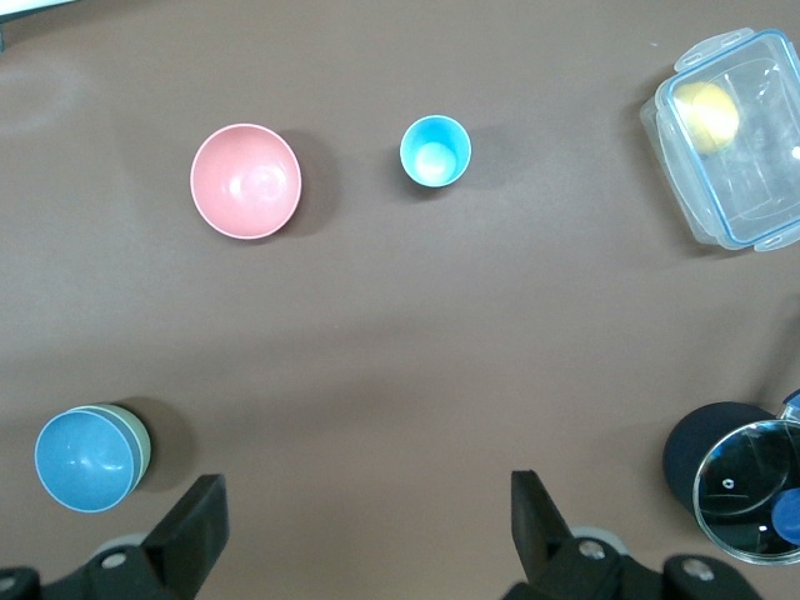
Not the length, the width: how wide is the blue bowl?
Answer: about 13.7 cm
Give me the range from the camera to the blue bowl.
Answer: about 64.3 cm
